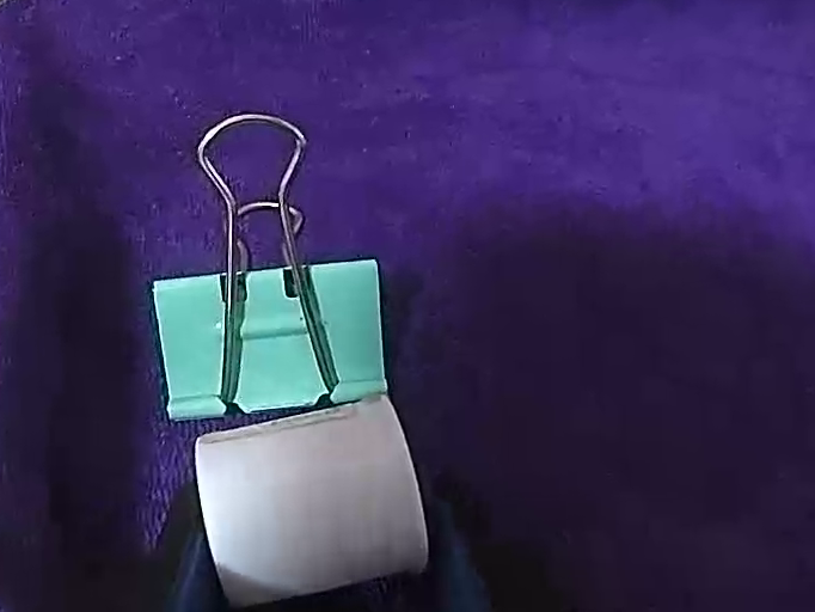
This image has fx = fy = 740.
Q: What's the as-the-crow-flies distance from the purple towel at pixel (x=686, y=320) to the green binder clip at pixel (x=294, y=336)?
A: 0.086m
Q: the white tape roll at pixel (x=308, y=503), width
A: 0.031m
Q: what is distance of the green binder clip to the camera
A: 0.133m
